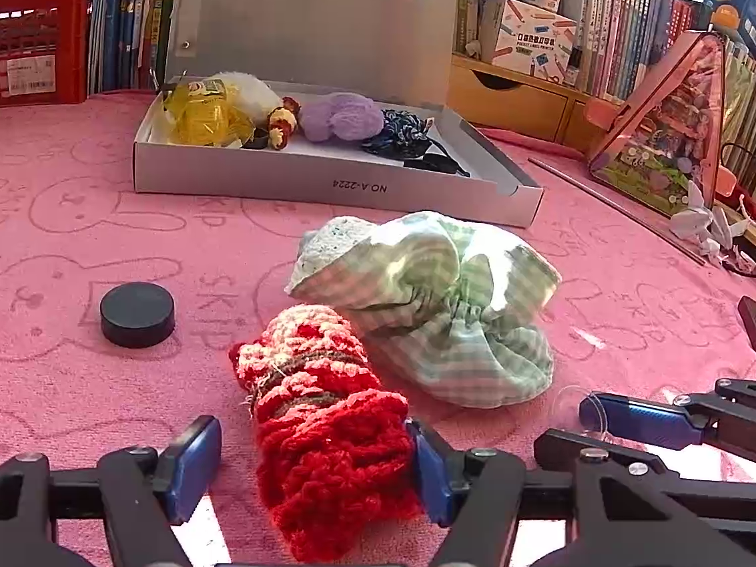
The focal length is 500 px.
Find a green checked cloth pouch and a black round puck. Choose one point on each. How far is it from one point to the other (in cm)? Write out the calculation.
Green checked cloth pouch: pixel (434, 306), depth: about 20.1 cm
Black round puck: pixel (138, 314), depth: about 20.4 cm
Difference in the image plane: about 12.4 cm
Depth difference = 20.4 - 20.1 = 0.3 cm
Total distance = sqrt(difference in the image plane^2 + depth difference^2) = sqrt(12.4^2 + 0.3^2) = 12.4 cm
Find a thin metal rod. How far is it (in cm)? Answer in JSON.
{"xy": [614, 206], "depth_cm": 47.3}
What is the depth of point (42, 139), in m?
0.376
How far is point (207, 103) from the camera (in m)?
0.345
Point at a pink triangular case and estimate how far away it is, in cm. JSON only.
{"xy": [667, 139], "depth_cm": 47.6}
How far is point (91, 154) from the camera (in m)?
0.357
